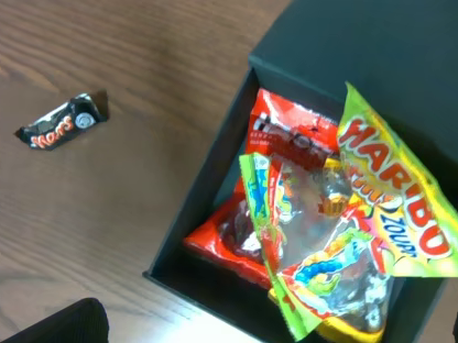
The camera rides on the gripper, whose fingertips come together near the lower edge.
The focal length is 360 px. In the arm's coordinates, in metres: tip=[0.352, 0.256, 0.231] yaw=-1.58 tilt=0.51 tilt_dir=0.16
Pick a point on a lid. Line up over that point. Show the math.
Lid: pixel (433, 55)
Going straight down, the gripper lands at: (301, 262)
Error right in the picture ≈ 0.101 m
Error up in the picture ≈ 0.155 m
Picture right, in the arm's axes = (cos(yaw), sin(yaw)) = (cos(-1.58), sin(-1.58)) = (-0.009, -1.000)
Picture up, in the arm's axes = (-sin(yaw), cos(yaw)) = (1.000, -0.009)
Move = error right · picture right + error up · picture up = 0.101 · (-0.009, -1.000) + 0.155 · (1.000, -0.009) = (0.154, -0.102) m
Goal = tip + move = (0.352, 0.256) + (0.154, -0.102) = (0.506, 0.154) m
Length of the move = √(0.154² + (-0.102)²) = 0.185 m
Lined up to begin with (within 0.02 m)? 0.185 ≥ 0.02, so no
